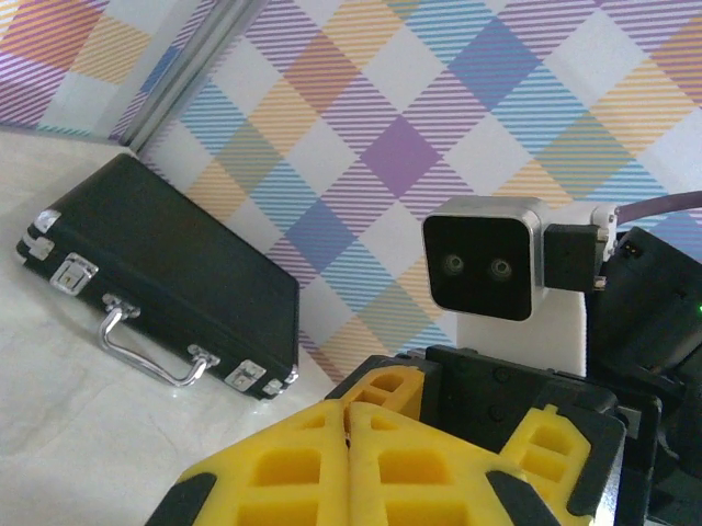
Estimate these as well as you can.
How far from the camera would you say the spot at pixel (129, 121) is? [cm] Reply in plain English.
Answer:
The spot at pixel (129, 121) has a depth from the camera of 69.6 cm.
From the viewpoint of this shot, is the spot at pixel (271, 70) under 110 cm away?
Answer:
Yes.
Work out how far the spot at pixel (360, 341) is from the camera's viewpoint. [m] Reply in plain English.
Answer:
The distance between the lens and the spot at pixel (360, 341) is 0.703 m.
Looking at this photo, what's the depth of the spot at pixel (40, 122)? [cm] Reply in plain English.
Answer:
The estimated depth of the spot at pixel (40, 122) from the camera is 56.7 cm.
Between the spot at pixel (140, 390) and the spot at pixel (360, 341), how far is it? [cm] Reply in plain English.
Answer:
Measured in 3D, the distance from the spot at pixel (360, 341) to the spot at pixel (140, 390) is 37.4 cm.
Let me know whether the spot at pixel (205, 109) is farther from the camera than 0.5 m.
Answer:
Yes.
